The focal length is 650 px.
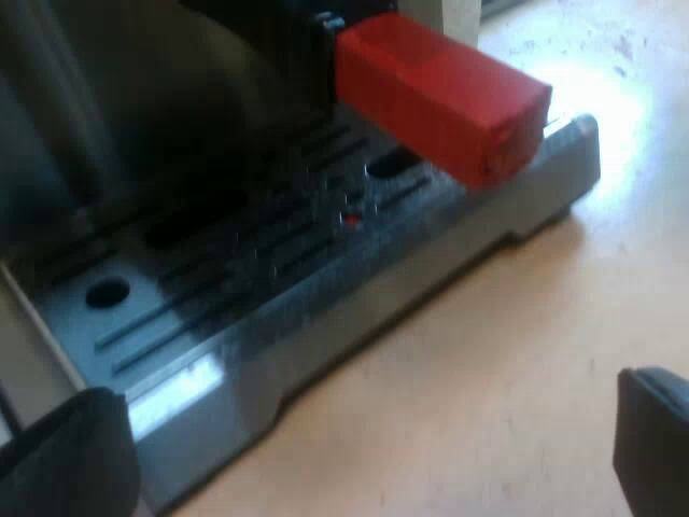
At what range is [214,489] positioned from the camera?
273mm

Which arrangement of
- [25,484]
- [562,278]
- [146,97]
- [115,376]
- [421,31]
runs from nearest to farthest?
1. [25,484]
2. [421,31]
3. [115,376]
4. [146,97]
5. [562,278]

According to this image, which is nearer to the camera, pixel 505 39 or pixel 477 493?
pixel 477 493

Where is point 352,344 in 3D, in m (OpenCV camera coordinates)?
(0.000, 0.032, 0.302)

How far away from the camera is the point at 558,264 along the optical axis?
361mm

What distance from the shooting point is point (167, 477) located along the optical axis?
0.828ft

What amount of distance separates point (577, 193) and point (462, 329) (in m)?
0.114

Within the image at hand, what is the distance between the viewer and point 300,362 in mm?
280

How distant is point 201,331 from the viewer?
0.866ft

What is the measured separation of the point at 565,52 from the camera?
1.706ft

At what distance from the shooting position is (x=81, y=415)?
0.103m

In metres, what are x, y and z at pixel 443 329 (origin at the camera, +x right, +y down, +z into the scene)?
(0.045, 0.027, 0.331)

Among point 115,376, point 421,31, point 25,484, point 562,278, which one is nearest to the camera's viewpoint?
point 25,484

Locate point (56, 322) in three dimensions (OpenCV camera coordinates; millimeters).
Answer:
(-122, 20, 270)

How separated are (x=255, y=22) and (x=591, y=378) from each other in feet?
0.749

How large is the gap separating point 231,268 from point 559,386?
6.30 inches

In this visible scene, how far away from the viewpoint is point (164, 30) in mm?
297

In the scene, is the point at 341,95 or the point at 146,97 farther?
the point at 146,97

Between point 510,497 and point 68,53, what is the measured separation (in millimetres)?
259

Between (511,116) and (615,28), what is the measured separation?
492 mm

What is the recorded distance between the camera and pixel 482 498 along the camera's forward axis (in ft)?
0.879

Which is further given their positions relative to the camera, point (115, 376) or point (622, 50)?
point (622, 50)

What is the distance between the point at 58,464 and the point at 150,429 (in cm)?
14.8
